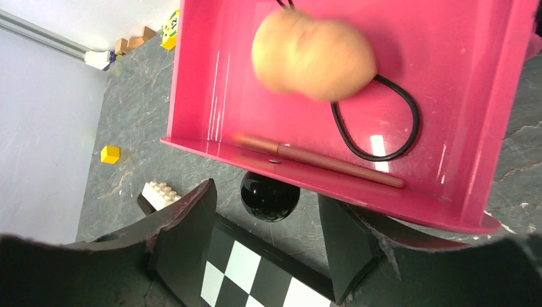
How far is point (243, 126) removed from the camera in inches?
7.30

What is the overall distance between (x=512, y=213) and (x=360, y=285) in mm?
159

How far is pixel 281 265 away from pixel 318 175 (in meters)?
0.134

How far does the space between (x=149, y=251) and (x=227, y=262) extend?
0.216 m

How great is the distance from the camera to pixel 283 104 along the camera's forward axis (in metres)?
0.171

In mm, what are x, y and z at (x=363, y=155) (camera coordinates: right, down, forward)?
(48, 0, 141)

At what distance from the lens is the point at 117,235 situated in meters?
0.076

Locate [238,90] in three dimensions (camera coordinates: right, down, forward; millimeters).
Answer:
(-21, -43, 185)

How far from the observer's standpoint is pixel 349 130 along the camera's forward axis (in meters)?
0.149

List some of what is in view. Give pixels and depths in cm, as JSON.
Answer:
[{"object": "pink drawer", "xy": [211, 77], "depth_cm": 19.1}, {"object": "peach sponge", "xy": [313, 50], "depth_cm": 13.8}, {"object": "brown pencil", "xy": [319, 160], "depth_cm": 15.4}]

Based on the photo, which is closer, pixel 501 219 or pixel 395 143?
pixel 395 143

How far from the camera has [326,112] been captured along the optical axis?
0.157 m

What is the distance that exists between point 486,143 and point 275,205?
3.74 inches

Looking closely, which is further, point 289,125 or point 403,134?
point 289,125

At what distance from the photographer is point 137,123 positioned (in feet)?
1.748

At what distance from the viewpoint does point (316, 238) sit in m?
0.256

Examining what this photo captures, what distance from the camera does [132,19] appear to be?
56.7 cm

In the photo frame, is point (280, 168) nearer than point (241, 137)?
Yes
